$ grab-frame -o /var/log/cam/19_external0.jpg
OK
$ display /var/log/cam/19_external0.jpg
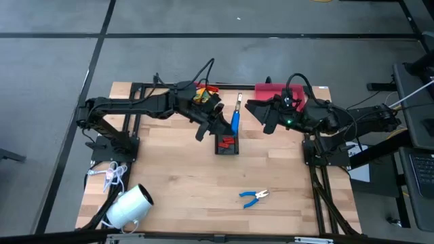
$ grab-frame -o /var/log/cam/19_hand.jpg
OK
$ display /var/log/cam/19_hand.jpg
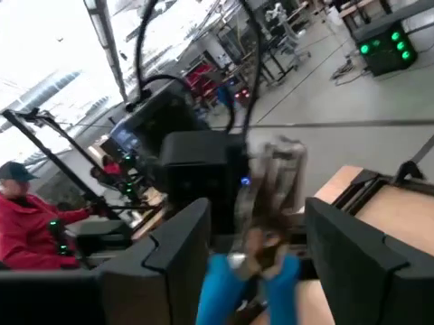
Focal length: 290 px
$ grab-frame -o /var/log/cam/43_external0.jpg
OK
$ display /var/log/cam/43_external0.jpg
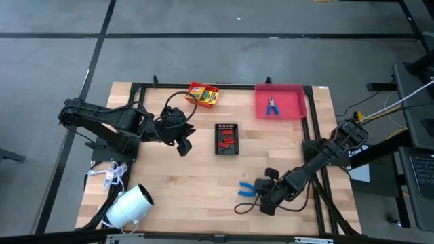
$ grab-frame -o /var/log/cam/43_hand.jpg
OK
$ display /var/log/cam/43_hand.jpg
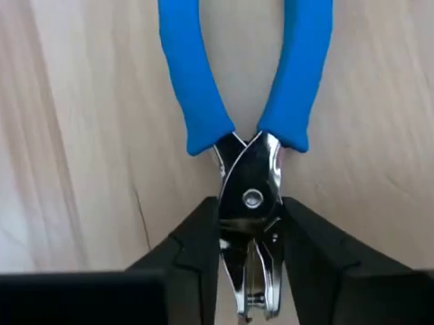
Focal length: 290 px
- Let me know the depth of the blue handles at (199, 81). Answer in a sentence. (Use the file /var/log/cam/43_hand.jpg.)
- The z-distance from the camera to the blue handles at (199, 81) is 0.09 m.
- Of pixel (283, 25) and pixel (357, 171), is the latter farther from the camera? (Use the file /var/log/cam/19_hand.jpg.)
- No.
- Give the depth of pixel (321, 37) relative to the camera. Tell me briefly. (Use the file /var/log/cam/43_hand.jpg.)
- Pixel (321, 37) has a depth from the camera of 0.08 m.
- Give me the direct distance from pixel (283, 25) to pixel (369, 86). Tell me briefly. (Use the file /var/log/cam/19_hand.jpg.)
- distance from pixel (283, 25) to pixel (369, 86) is roughly 2.88 m
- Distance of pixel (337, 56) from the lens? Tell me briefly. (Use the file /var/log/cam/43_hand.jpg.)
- The depth at pixel (337, 56) is 0.09 m.
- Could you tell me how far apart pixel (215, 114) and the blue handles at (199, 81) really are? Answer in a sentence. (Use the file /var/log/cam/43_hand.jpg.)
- The estimated distance from the blue handles at (199, 81) to pixel (215, 114) is 0.01 m.
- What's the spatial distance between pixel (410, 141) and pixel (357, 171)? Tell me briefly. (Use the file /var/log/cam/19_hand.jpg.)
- The distance separating pixel (410, 141) and pixel (357, 171) is roughly 1.72 m.
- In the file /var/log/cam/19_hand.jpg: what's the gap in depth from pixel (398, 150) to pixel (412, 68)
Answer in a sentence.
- The depth offset of pixel (412, 68) relative to pixel (398, 150) is 0.86 m.
